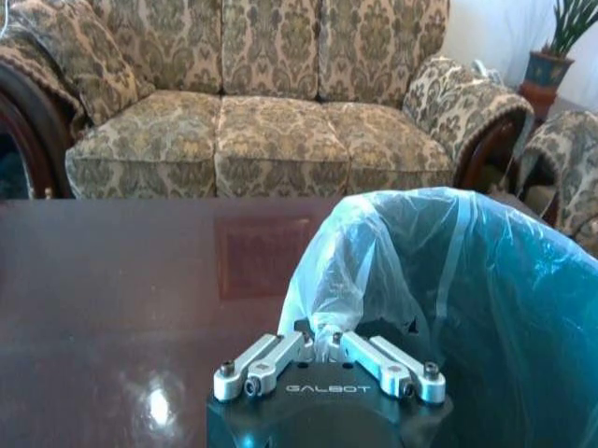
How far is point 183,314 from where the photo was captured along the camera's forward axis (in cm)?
56.7

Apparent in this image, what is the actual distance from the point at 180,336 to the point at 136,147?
2.609ft

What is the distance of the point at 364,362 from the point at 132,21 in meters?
1.704

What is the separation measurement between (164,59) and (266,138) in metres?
0.691

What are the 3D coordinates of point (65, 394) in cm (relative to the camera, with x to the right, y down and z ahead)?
(-34.9, 18.7, 44.0)

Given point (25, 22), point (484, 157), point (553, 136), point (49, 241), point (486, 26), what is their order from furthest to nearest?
point (486, 26)
point (484, 157)
point (553, 136)
point (25, 22)
point (49, 241)

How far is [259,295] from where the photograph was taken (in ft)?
2.047

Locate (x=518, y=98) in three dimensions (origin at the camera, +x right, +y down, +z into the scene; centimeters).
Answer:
(94.2, -41.6, 131.9)

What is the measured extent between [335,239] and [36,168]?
52.09 inches

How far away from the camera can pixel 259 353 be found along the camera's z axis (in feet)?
0.593

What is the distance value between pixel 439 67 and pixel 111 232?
5.486 feet

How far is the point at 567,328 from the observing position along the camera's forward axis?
0.809 ft

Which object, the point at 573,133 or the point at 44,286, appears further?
the point at 573,133

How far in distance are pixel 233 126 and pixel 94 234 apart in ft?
2.331

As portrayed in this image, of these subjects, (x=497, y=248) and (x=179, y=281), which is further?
(x=179, y=281)

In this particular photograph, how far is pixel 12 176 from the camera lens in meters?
1.172

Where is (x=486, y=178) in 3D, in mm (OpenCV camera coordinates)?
(903, -172, 1486)

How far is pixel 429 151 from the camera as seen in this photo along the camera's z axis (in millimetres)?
1382

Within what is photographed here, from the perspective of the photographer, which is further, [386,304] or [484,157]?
[484,157]

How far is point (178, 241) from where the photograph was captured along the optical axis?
71.7 centimetres

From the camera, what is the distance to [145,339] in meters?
0.520

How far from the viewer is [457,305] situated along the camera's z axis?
294 millimetres

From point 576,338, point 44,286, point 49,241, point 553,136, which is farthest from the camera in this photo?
point 553,136
